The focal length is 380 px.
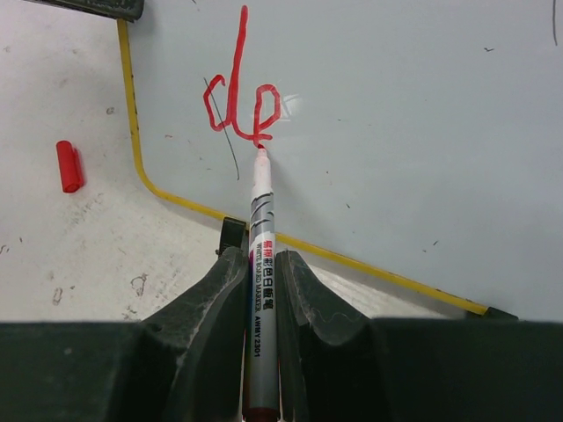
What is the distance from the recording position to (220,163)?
0.691ft

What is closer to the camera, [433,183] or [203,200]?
[433,183]

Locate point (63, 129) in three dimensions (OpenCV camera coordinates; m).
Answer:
(-0.174, -0.065, 0.298)

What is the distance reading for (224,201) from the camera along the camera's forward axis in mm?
224

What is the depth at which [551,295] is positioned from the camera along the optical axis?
0.17 meters

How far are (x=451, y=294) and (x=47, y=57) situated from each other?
364 millimetres

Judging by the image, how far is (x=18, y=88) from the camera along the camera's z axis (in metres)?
0.32

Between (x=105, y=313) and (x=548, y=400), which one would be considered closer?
(x=548, y=400)

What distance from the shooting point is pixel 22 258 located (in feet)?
0.87

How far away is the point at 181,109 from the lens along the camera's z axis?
201 millimetres

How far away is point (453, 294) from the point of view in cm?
19.4

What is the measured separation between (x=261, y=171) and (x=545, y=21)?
0.384 feet

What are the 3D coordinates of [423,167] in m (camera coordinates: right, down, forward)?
(0.062, -0.019, 0.169)

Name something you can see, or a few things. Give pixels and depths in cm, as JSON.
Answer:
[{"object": "marker", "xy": [262, 255], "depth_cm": 13.9}]

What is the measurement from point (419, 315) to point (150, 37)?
20.7 centimetres

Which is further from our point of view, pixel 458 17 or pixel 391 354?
pixel 458 17

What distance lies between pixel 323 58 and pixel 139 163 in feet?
0.43

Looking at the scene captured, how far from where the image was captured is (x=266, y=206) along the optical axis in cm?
15.9
